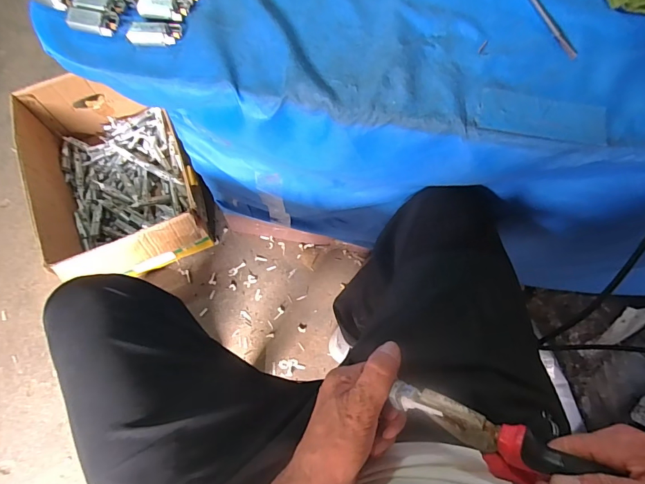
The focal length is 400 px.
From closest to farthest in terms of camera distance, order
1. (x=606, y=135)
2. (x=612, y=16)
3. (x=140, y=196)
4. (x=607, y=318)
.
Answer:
(x=606, y=135)
(x=612, y=16)
(x=607, y=318)
(x=140, y=196)

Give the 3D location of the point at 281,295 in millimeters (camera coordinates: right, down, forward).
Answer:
(-97, 127, 954)

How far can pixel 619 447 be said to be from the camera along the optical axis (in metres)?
0.235

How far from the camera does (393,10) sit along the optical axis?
15.58 inches

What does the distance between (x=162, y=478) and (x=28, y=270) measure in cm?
84.2

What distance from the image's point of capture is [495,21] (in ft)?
1.306

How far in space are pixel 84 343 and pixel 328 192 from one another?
38.7 cm

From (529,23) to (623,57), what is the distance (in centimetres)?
9.2

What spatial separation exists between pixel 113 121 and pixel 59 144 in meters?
0.137

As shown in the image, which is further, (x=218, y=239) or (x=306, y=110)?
(x=218, y=239)

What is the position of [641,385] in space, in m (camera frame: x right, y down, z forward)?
(0.604, 0.272, 0.766)

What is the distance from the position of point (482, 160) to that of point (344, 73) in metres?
0.154

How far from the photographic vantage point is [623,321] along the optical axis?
31.03 inches

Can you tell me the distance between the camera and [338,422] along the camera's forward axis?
281 mm

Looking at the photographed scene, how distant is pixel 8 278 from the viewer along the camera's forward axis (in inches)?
38.37

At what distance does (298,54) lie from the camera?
376 mm

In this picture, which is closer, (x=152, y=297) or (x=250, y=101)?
(x=250, y=101)

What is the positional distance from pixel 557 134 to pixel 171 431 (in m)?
0.436

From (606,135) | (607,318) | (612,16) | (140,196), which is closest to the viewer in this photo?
(606,135)

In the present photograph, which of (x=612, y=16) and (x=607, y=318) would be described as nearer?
(x=612, y=16)

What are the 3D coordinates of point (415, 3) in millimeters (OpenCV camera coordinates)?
(92, -237, 401)

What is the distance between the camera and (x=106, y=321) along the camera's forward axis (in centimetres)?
41.7

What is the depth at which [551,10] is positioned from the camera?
1.329 feet
